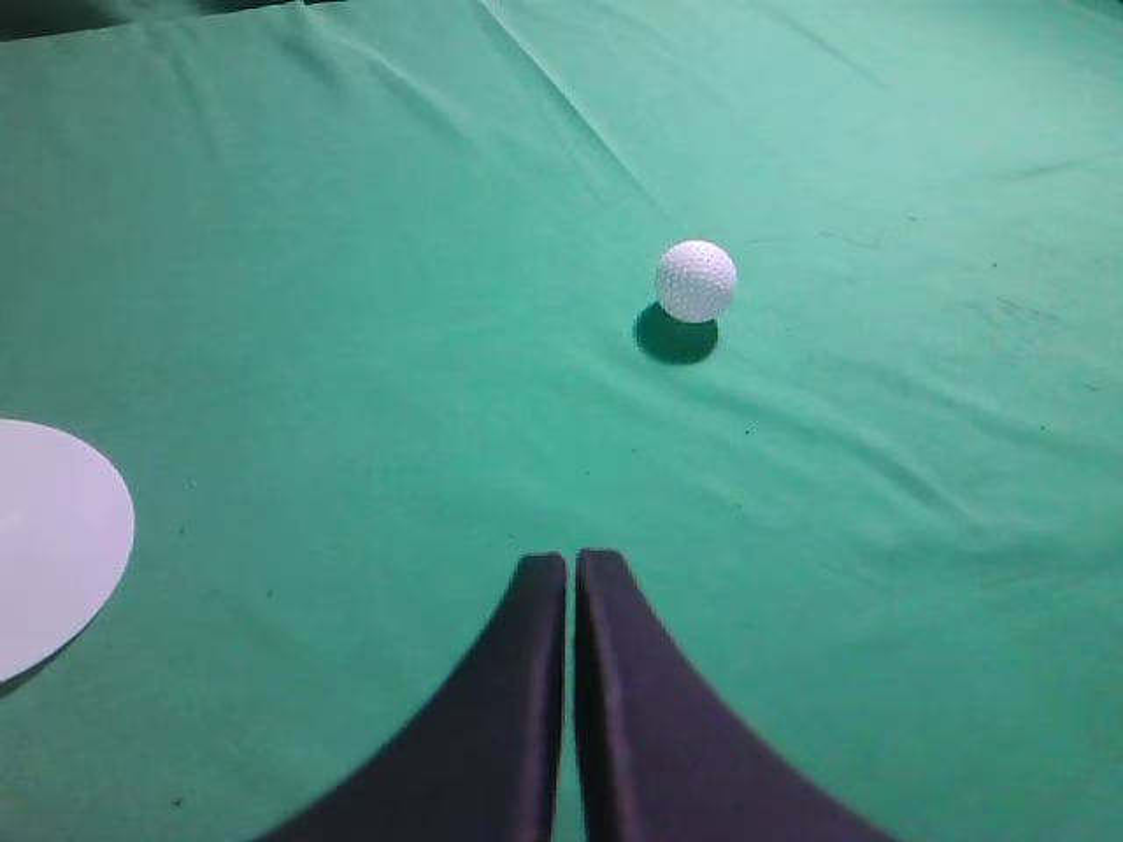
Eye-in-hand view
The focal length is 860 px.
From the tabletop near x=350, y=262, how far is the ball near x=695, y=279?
Approximately 17.7 cm.
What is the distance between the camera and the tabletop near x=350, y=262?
Estimated at 44.6 cm.
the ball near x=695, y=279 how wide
I'd say 3.9 cm.
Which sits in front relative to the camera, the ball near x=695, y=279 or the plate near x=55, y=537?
The closer one is the plate.
